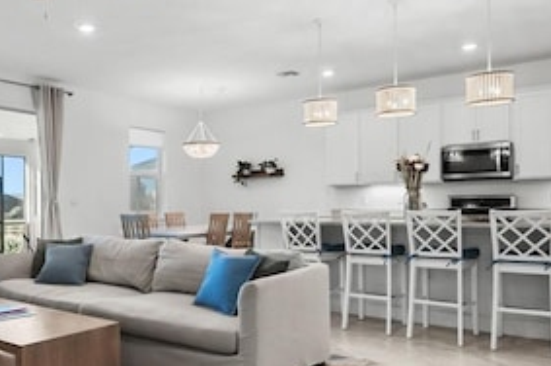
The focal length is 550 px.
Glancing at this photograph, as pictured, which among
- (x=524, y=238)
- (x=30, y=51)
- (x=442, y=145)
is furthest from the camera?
(x=442, y=145)

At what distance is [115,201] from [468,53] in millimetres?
4882

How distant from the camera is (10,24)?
15.7ft

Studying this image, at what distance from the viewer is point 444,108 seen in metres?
7.66

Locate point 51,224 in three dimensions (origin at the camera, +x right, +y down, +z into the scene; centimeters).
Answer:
(-291, 54, 670)

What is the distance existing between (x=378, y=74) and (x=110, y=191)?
4.02 metres

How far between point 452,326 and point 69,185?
4.90 m

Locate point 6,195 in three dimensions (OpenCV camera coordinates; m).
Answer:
(-3.40, 0.16, 6.46)

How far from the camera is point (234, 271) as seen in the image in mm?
3333

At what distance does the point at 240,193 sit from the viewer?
946 cm

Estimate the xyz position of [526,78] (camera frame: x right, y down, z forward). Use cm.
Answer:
(289, -122, 742)

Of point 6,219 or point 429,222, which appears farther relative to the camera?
point 6,219

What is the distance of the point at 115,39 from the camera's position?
549cm

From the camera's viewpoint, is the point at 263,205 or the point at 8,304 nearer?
the point at 8,304

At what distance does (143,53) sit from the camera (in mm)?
6052

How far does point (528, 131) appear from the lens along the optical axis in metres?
7.22

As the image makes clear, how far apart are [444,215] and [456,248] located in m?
0.28

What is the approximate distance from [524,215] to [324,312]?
1.72 m

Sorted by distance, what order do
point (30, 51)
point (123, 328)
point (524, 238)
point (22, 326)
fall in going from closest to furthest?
point (22, 326) < point (123, 328) < point (524, 238) < point (30, 51)

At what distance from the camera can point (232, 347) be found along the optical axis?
112 inches

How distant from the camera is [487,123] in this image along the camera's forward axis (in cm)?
738

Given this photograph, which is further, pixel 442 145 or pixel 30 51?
pixel 442 145

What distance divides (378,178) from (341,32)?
280cm
